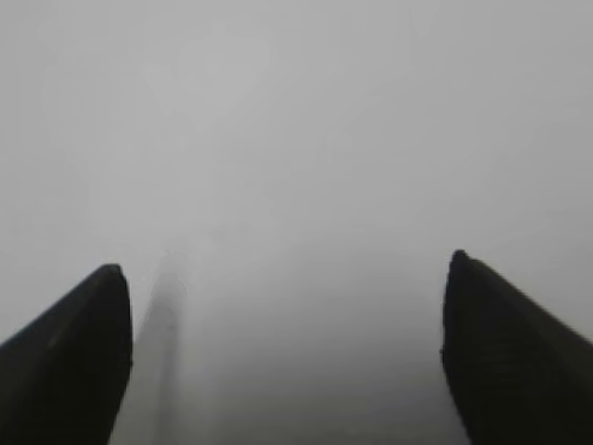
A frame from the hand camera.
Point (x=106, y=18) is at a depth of 22.9 cm.
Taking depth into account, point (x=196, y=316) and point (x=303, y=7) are 13.4 cm apart.
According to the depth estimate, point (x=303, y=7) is 22.1 cm from the camera.
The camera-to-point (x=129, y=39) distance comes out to 21.8 cm.
